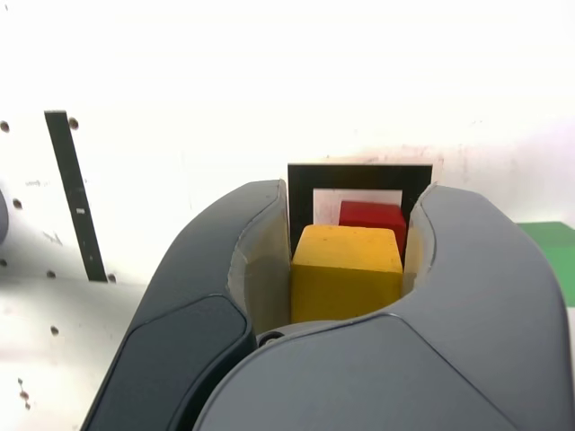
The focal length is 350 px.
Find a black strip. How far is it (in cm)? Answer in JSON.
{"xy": [57, 118], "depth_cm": 27.1}
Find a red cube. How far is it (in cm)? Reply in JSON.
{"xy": [362, 215], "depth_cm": 22.6}
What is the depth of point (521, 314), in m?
0.06
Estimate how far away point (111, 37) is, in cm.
24.2
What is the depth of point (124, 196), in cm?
28.3
